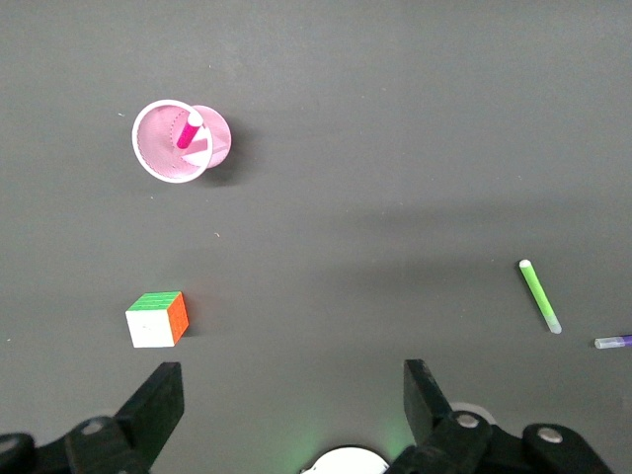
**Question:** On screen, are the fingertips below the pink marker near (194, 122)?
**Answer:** Yes.

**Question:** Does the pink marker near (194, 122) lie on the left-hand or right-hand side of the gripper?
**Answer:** left

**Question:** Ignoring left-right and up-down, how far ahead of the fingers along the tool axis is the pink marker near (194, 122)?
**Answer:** That'd be 25.3 cm.

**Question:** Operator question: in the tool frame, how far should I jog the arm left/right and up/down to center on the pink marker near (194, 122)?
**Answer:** Move 12.2 cm to the left and 16.5 cm up.

